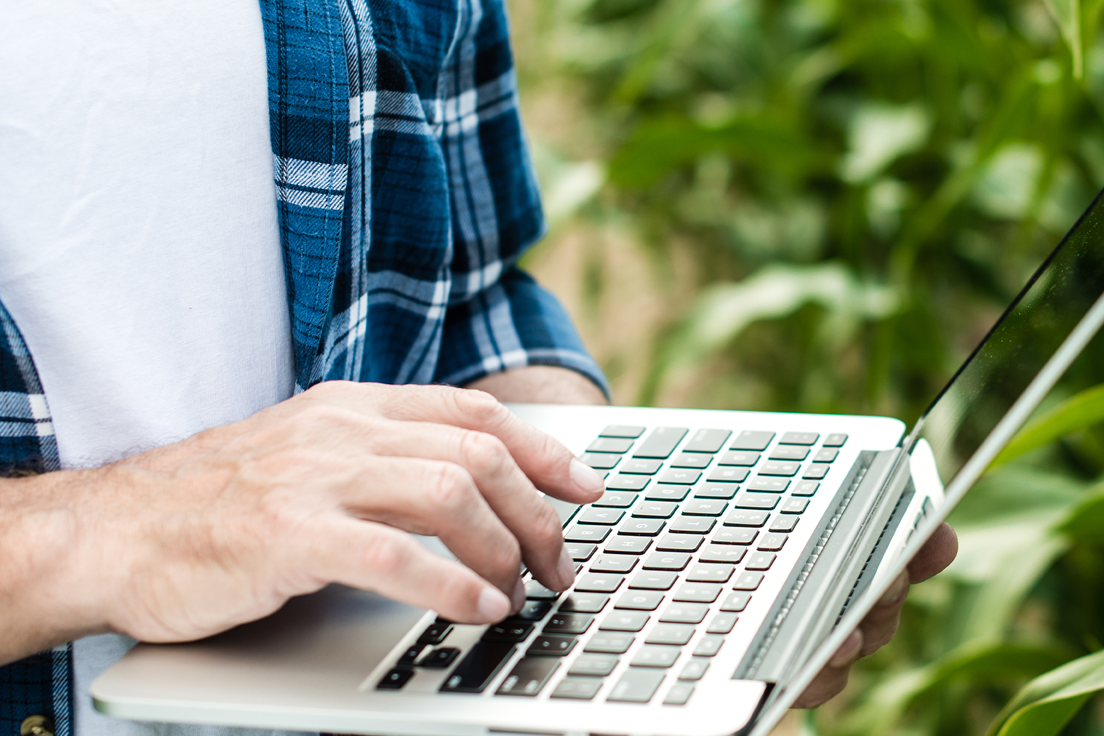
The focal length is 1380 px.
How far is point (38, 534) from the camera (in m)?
0.416
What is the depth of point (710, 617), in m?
0.459
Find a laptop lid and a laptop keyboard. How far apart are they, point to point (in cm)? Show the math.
Laptop lid: pixel (1022, 362), depth ~ 45.6 cm
Laptop keyboard: pixel (646, 568), depth ~ 49.2 cm
Gap across the image ~ 14.4 cm
Depth gap = 49.2 - 45.6 = 3.6 cm
Straight-line distance = sqrt(gap across the image**2 + depth gap**2) = sqrt(14.4**2 + 3.6**2) = 14.8 cm
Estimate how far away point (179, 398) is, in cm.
48.8
